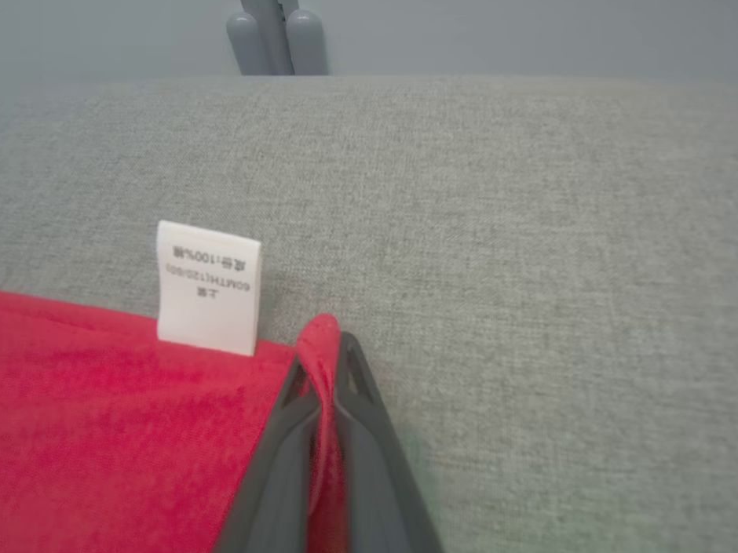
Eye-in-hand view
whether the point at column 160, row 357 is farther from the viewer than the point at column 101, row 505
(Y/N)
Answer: Y.
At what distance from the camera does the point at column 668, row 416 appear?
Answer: 9.1 centimetres.
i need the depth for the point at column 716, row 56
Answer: 40.8 centimetres.
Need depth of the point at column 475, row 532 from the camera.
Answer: 7.8 centimetres.
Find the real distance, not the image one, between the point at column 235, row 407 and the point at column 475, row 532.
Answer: 5.9 centimetres.
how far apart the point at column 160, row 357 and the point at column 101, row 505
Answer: 3.6 centimetres.
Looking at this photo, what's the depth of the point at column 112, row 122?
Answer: 16.0 centimetres.
